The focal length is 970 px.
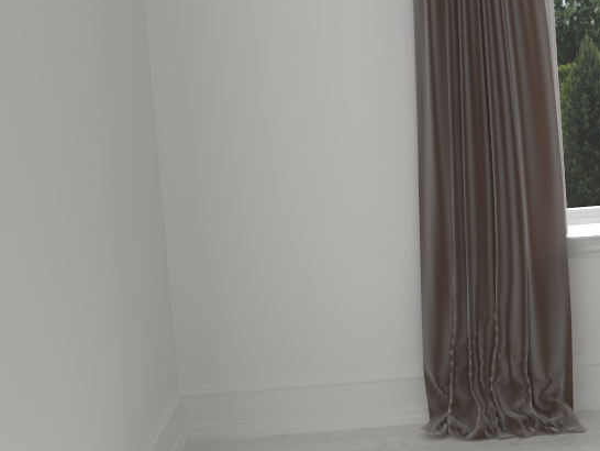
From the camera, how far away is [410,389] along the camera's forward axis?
148 inches

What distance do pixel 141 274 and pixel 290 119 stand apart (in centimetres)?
86

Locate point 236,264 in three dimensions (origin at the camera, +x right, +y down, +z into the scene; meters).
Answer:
(-0.24, 0.15, 3.73)

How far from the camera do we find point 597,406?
3.72 meters

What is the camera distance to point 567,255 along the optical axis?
3.57 metres

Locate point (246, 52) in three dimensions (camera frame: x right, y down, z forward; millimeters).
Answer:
(-200, -651, 3656)

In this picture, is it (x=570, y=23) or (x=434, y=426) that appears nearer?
(x=434, y=426)

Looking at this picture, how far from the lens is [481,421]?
351 cm

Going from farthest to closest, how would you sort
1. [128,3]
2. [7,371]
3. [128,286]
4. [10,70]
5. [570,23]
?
[570,23]
[128,3]
[128,286]
[10,70]
[7,371]

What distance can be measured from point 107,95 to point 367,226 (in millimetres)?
1205

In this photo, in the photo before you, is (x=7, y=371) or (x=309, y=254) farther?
(x=309, y=254)

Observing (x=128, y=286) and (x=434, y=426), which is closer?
(x=128, y=286)

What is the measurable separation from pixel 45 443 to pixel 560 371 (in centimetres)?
210

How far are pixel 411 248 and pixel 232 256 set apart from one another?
2.24 ft

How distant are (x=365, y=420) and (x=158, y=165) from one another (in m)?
1.25

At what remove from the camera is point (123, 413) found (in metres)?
2.86

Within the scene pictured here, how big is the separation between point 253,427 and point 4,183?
2.04 meters

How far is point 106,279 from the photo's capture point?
276cm

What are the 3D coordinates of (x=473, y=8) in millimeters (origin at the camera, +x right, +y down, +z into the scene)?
(629, -789, 3492)

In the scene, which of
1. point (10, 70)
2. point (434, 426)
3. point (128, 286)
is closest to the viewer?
point (10, 70)

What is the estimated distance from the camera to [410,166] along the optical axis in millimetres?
3676

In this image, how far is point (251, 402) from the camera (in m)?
3.78

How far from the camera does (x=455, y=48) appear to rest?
11.6 ft
